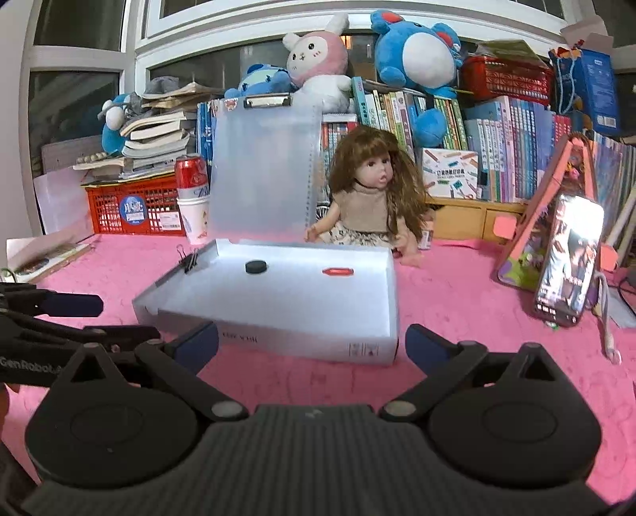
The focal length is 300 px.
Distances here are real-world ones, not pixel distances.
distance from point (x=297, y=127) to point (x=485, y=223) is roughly 16.4in
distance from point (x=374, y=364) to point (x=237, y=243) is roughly 12.7in
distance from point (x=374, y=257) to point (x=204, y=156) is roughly 16.4in
